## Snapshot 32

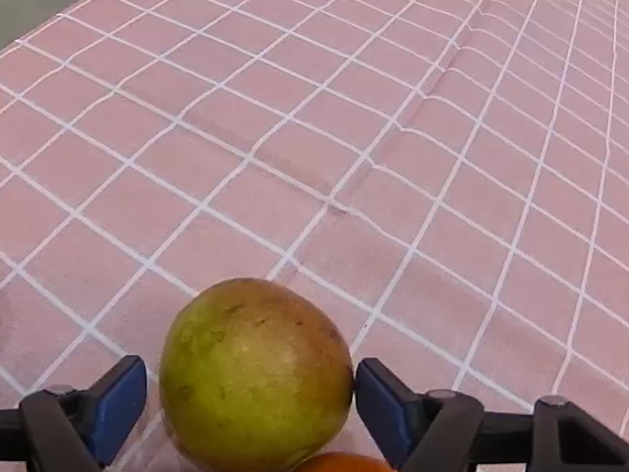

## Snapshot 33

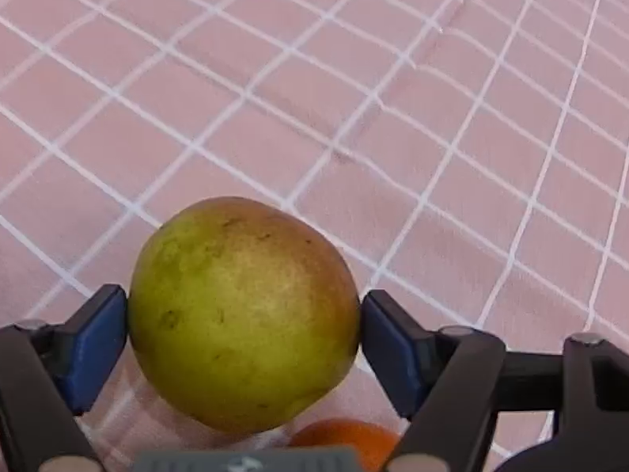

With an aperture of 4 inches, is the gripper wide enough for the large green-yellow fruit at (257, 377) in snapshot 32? Yes.
